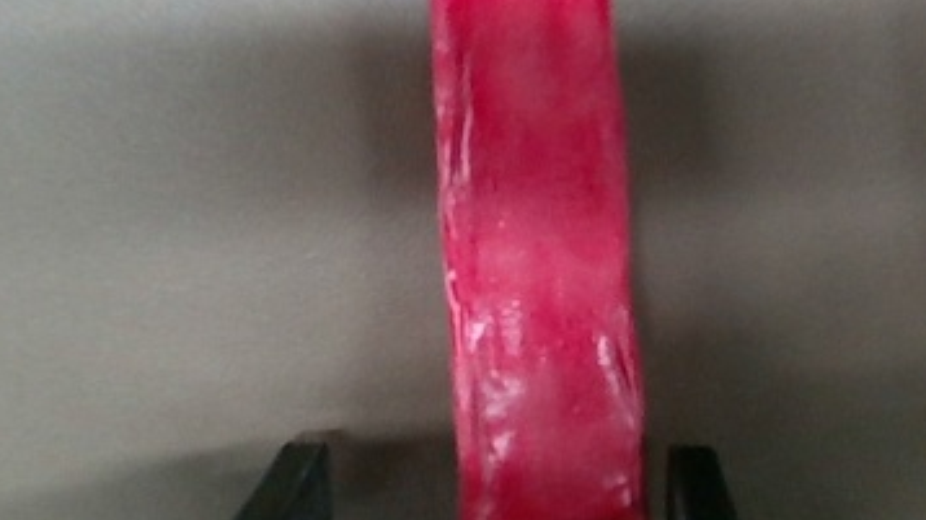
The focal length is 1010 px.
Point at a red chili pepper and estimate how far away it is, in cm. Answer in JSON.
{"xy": [531, 128], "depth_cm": 12.8}
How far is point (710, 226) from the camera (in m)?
0.155
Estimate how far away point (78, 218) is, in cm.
14.6
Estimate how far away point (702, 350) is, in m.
0.157
